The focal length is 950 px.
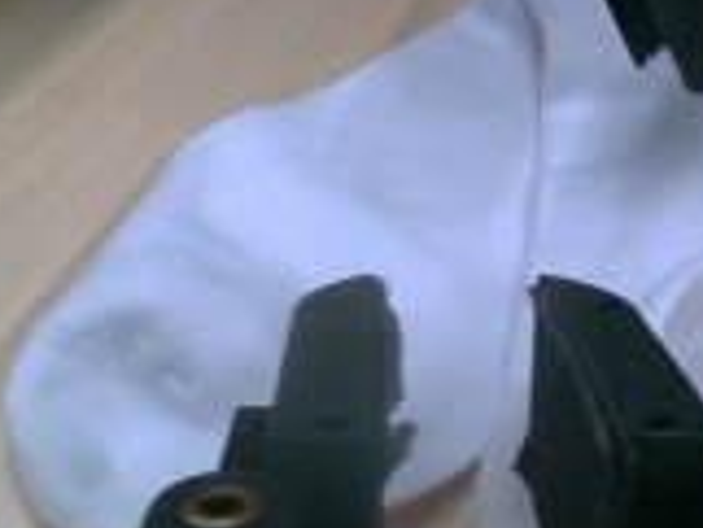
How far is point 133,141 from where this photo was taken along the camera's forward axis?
0.186m

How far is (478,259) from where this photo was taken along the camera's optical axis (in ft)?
0.584

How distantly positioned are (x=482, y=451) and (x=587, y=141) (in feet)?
0.258

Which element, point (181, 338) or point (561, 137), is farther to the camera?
point (561, 137)

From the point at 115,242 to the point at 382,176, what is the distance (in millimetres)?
57

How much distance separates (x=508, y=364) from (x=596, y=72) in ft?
0.266

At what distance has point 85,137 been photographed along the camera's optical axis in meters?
0.184

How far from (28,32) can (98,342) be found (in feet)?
0.279

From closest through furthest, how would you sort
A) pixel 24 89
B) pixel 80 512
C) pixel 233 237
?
1. pixel 80 512
2. pixel 233 237
3. pixel 24 89

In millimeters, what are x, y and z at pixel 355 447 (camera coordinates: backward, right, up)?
(-76, 0, -15)

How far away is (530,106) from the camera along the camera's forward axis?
0.705 ft

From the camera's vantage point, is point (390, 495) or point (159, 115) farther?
point (159, 115)

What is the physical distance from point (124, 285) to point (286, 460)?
0.082m

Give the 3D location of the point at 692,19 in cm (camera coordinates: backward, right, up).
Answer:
(-14.7, 5.3, 3.8)

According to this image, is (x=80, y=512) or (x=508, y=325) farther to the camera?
(x=508, y=325)

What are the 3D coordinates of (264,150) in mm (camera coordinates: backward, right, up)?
(-180, -16, 21)

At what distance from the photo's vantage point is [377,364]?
3.50 inches

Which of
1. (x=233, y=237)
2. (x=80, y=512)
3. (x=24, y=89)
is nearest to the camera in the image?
(x=80, y=512)

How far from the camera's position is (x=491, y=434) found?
0.510 feet

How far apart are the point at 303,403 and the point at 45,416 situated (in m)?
0.069

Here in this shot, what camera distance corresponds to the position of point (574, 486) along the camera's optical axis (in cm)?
8.6

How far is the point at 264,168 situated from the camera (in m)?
0.177

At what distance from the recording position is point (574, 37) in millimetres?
214
